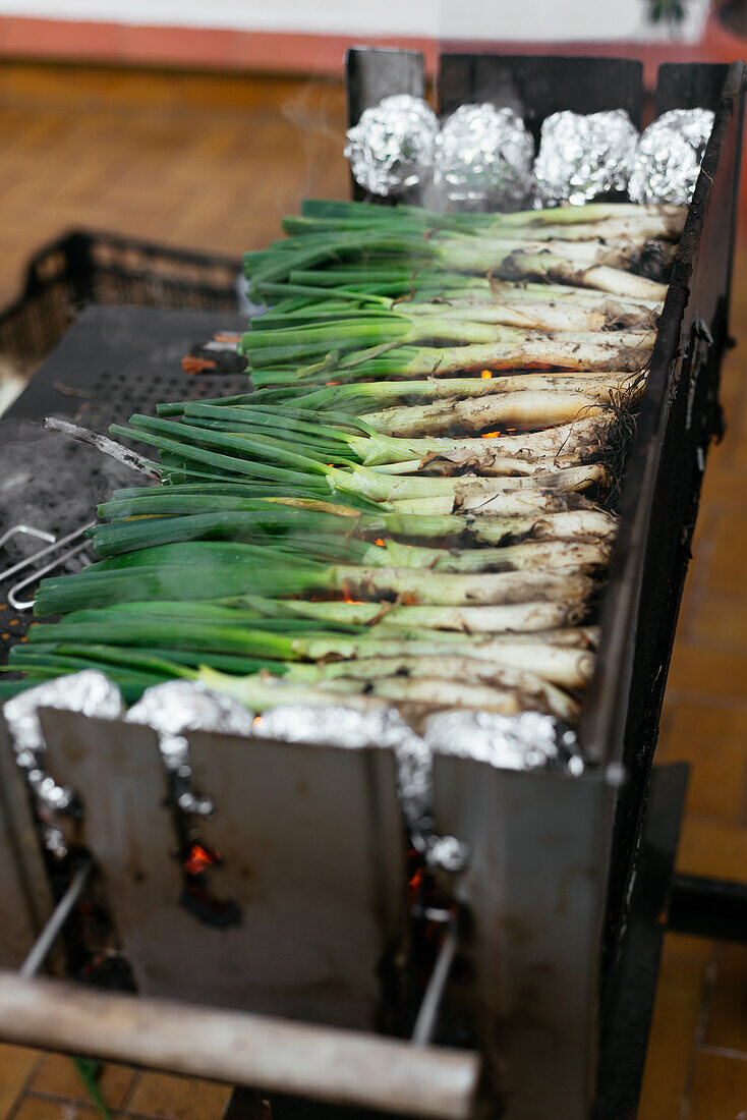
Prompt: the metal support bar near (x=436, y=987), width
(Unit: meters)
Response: 0.010 m

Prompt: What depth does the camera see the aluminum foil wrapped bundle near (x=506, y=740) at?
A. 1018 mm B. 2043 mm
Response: A. 1018 mm

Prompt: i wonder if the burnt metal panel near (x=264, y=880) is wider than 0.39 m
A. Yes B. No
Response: B. No

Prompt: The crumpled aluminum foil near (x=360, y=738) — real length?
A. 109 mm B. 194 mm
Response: A. 109 mm

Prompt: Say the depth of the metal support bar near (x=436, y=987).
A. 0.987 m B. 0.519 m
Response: A. 0.987 m

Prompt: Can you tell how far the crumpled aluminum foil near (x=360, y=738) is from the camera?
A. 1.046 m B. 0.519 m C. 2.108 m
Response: A. 1.046 m

